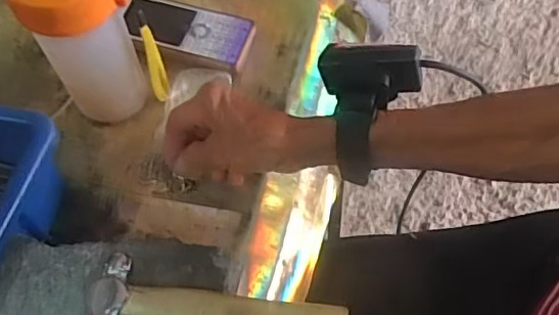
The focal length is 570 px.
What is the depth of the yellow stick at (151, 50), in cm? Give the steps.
Endpoints: (142, 10), (162, 102)
Real size ≈ 7.3 cm
Size in the image = sqrt((162 - 142)^2 + (102 - 10)^2) = 94 px
Depth = focal length * real size / size in the image = 570 * 7.3 / 94 = 44.3 cm
